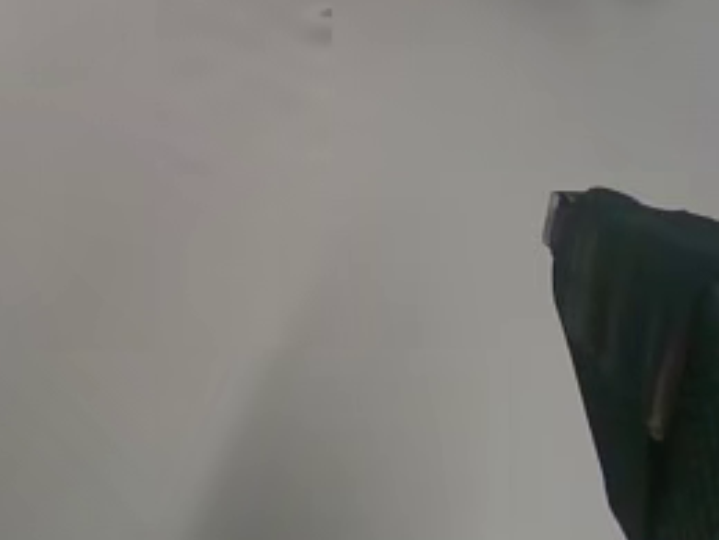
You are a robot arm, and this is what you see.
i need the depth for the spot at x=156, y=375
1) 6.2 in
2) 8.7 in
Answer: 1
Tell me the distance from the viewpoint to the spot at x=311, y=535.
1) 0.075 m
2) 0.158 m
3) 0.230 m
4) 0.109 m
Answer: 2
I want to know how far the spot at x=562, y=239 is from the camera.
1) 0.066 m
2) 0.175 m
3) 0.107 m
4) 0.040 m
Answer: 3
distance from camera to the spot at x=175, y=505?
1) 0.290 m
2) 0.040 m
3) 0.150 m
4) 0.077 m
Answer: 3
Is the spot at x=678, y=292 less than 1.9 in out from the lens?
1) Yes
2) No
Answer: 2
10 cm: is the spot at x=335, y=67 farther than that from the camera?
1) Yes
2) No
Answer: 1
